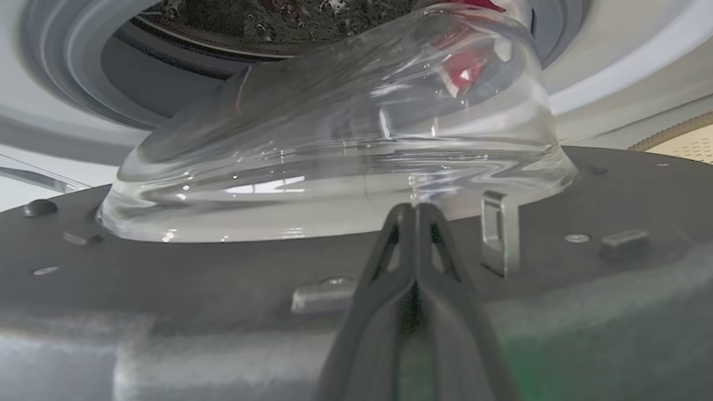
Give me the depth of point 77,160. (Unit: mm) The camera is 361 mm from point 77,160.
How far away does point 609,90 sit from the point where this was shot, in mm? Its depth is about 342 mm.
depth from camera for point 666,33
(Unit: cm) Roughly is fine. The camera is 26 cm from point 666,33.
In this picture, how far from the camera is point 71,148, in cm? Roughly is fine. Estimated at 36 cm.
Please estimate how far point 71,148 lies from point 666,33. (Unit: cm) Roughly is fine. approx 43 cm
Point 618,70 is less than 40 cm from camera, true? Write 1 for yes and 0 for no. 1
